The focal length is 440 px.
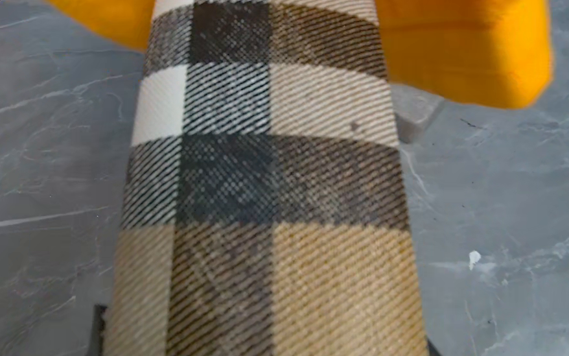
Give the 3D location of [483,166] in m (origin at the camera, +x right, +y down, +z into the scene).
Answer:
(0.159, -0.011, 0.362)

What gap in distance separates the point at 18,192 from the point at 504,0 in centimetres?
41.2

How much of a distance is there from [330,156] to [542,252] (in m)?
0.309

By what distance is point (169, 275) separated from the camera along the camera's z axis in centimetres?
7.6

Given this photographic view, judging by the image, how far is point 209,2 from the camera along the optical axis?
96 millimetres

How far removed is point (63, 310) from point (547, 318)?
34.7 centimetres

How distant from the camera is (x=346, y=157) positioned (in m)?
0.084

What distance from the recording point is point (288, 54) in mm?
88

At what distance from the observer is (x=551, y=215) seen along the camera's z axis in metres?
0.343

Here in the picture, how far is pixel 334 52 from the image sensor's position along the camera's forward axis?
0.297 feet

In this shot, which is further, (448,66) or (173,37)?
(448,66)

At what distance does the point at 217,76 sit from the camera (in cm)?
8.8

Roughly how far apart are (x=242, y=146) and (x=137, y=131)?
1.09 inches

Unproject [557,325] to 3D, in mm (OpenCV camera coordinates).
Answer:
(180, 88, 314)

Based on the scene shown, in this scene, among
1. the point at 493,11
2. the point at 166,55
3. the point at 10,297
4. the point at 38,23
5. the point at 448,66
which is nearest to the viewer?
the point at 166,55

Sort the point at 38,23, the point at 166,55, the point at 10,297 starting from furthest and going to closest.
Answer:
the point at 38,23
the point at 10,297
the point at 166,55

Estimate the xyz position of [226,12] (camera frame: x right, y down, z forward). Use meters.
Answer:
(-0.013, -0.035, 0.093)

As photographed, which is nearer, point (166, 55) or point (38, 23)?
point (166, 55)

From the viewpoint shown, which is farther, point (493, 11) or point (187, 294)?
point (493, 11)

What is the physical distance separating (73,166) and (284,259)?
37.5 cm

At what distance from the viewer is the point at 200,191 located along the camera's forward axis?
79 millimetres

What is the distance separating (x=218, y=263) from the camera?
0.247ft

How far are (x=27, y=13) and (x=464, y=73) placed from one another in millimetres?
524
